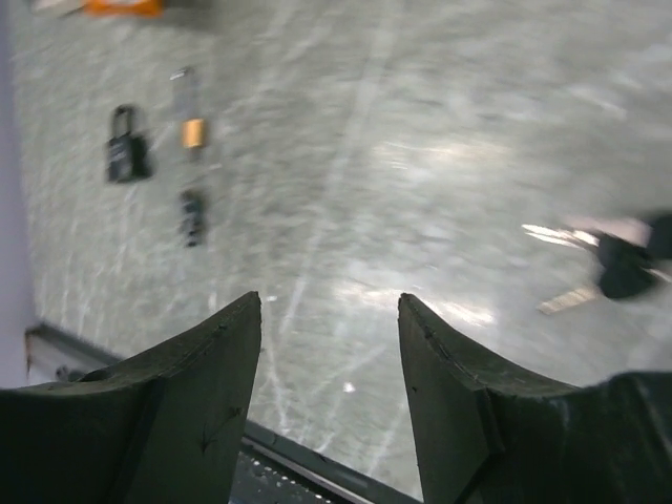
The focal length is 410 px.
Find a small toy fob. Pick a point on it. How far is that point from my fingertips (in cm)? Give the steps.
Where the fingertips would meet: pixel (329, 301), depth ≈ 14.9 cm
Small toy fob: pixel (183, 79), depth ≈ 42.3 cm
Ahead = object depth − fingertip depth = 42.3 − 14.9 = 27.4 cm
Right of the fingertips ≈ -16.0 cm
Down from the fingertips ≈ -19.4 cm
Distance = √(ahead² + right² + down²) = √(27.4² + (-16.0)² + (-19.4)²) = 37.2 cm
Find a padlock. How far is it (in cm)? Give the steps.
Location: (127, 147)
Opposite edges: (108, 144), (145, 144)
Size in the image = 145 − 108 = 37 px
Actual size ≈ 4.2 cm
Distance = focal length × actual size ÷ size in the image = 410 × 4.2 ÷ 37 = 46.5 cm
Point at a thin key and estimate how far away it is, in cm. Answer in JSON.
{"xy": [574, 298], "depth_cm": 23.9}
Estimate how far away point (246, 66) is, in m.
0.369
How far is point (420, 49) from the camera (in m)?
0.276
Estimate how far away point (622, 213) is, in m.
0.221
